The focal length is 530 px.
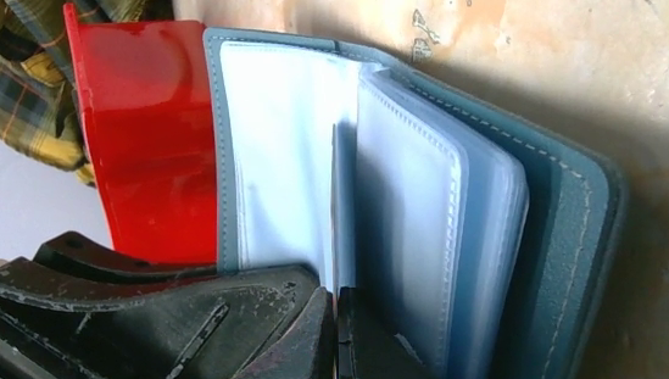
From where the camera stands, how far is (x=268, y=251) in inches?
7.63

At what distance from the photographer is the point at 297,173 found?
170 millimetres

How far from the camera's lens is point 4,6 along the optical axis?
16.44 inches

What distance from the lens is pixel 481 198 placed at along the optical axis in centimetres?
9.0

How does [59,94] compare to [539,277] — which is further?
[59,94]

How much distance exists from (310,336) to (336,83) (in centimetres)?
7.0

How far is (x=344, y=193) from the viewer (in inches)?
5.47

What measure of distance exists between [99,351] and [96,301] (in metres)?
0.020

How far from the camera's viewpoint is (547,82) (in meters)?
0.089

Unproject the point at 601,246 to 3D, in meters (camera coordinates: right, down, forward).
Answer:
(0.040, 0.008, 0.076)

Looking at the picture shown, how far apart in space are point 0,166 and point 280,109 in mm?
670

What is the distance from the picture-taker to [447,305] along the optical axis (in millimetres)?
101

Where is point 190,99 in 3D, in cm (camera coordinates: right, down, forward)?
(-7.5, -4.7, 28.1)

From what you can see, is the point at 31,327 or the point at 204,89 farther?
the point at 204,89

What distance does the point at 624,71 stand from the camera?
0.075m

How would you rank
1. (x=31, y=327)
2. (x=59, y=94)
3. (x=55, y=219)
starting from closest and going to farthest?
(x=31, y=327), (x=59, y=94), (x=55, y=219)

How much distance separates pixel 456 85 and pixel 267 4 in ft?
0.434

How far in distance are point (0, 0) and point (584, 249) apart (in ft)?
1.529

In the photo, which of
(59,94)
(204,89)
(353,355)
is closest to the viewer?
(353,355)

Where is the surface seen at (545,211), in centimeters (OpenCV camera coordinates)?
(3.4, 0.4, 8.4)

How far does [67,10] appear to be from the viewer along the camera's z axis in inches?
12.57

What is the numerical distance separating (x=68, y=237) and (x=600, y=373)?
221 millimetres
